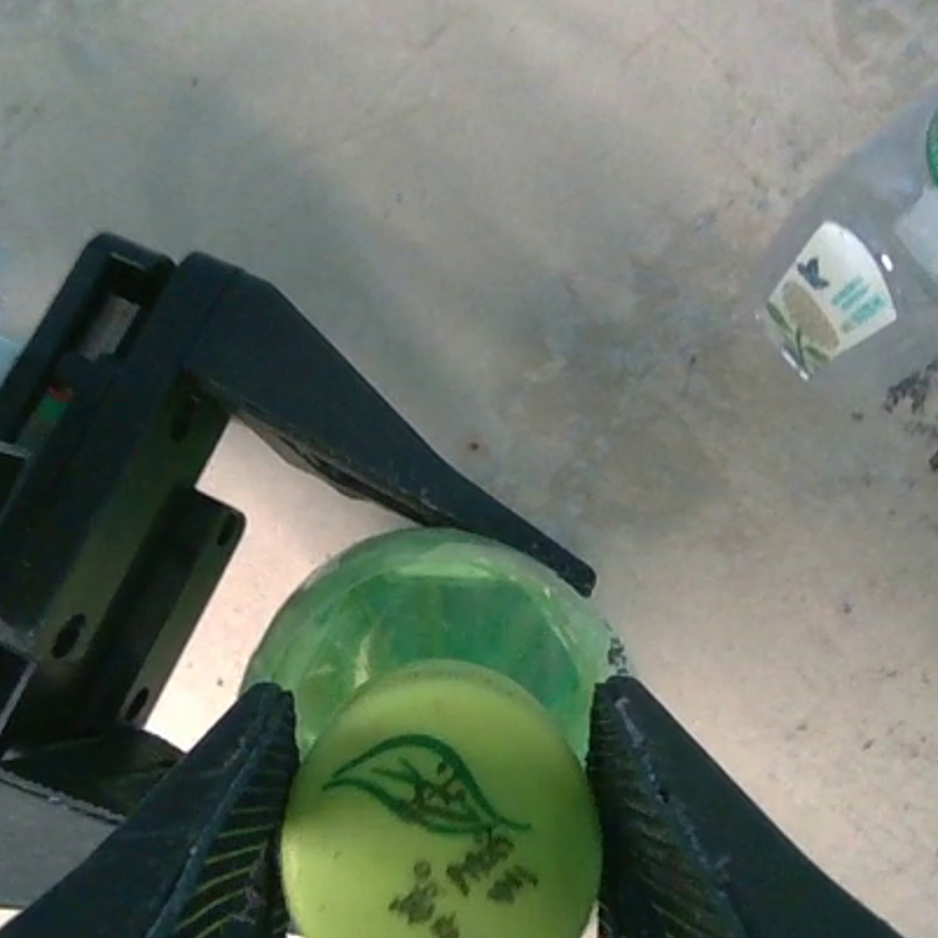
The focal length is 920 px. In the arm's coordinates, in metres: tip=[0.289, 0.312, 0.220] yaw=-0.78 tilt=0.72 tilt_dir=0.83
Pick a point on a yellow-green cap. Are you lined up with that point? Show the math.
Yellow-green cap: pixel (436, 805)
Going straight down, the gripper lands at: (444, 728)
Offset right in the image ≈ -0.001 m
Offset up in the image ≈ -0.006 m
Image right, in the arm's axes = (cos(yaw), sin(yaw)) = (cos(-0.78), sin(-0.78)) = (0.711, -0.703)
Image up, in the arm's axes = (-sin(yaw), cos(yaw)) = (0.703, 0.711)
Move = offset right * image right + offset up * image up = -0.001 * (0.711, -0.703) + (-0.006) * (0.703, 0.711) = (-0.005, -0.004) m
Goal = tip + move = (0.289, 0.312) + (-0.005, -0.004) = (0.284, 0.308) m
Length of the move = sqrt((-0.005)^2 + (-0.004)^2) = 0.006 m
Lined up (within 0.02 m)? 0.006 < 0.02, so yes
